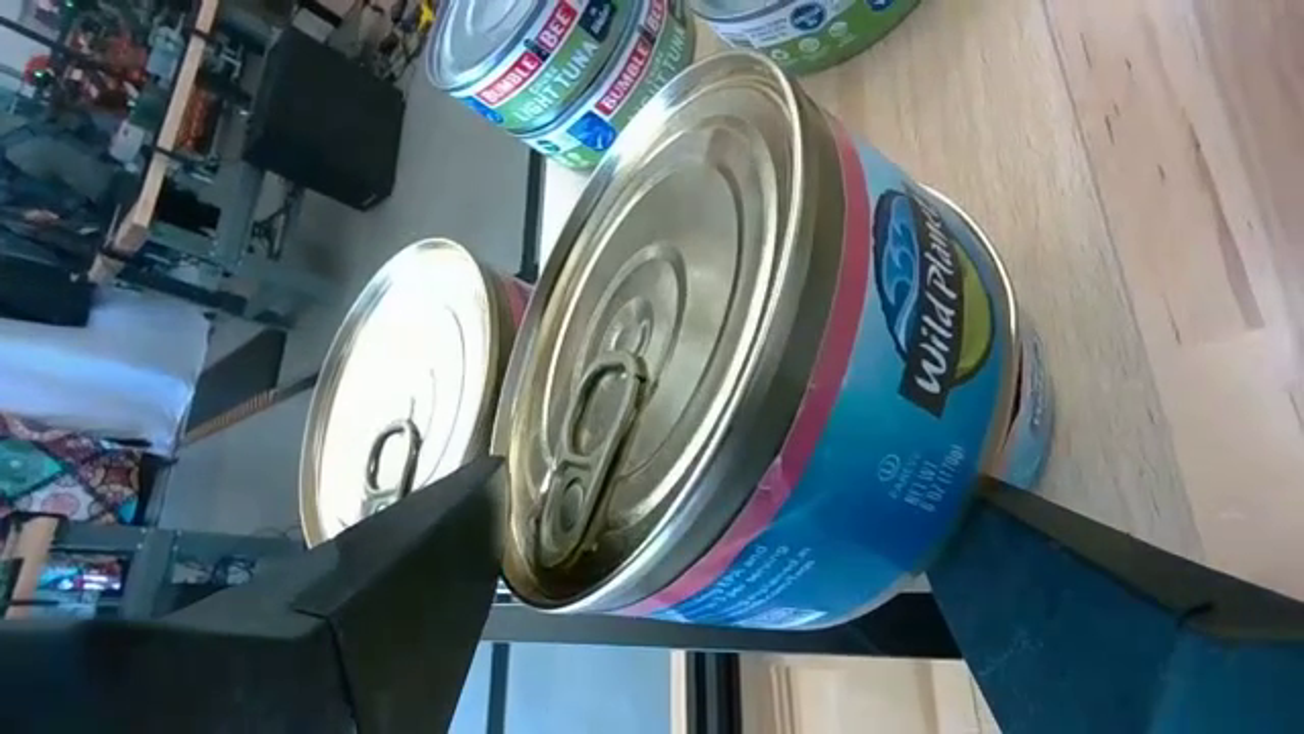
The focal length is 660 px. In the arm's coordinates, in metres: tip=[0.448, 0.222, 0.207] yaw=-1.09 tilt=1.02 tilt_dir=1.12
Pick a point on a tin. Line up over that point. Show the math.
Tin: at (758, 406)
Where the gripper would land: (717, 487)
Gap right in the picture ≈ 0.028 m
Gap up in the picture ≈ 0.001 m
Picture right, in the arm's axes = (cos(yaw), sin(yaw)) = (cos(-1.09), sin(-1.09)) = (0.462, -0.887)
Picture up, in the arm's axes = (-sin(yaw), cos(yaw)) = (0.887, 0.462)
Move = gap right × picture right + gap up × picture up = 0.028 × (0.462, -0.887) + 0.001 × (0.887, 0.462) = (0.014, -0.024) m
New position = tip + move = (0.448, 0.222) + (0.014, -0.024) = (0.462, 0.198) m
Distance to move = √(0.014² + (-0.024)²) = 0.028 m
Already lined up (within 0.02 m)? 0.028 ≥ 0.02, so no
